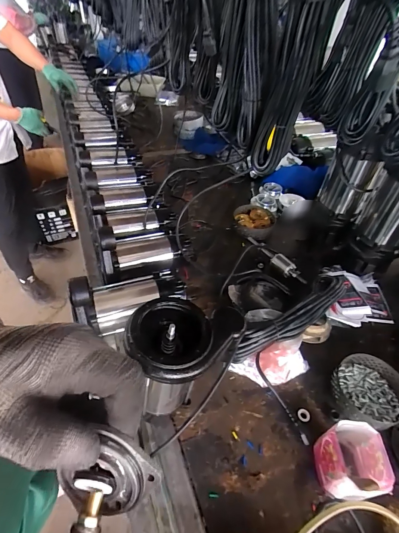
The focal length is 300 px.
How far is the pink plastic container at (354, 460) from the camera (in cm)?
48.3
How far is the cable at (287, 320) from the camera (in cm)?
64.5
